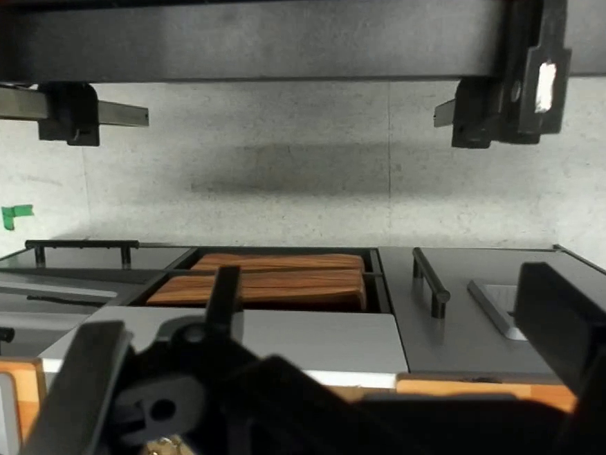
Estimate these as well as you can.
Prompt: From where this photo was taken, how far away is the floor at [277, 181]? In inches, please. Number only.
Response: 40.1

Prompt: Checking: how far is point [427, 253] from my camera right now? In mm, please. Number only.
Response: 943

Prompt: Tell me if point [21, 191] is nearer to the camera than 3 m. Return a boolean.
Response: True

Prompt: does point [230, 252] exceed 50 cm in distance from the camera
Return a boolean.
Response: True

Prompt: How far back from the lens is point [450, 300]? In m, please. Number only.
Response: 0.667

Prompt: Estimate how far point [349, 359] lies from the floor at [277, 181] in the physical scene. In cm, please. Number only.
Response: 58.8

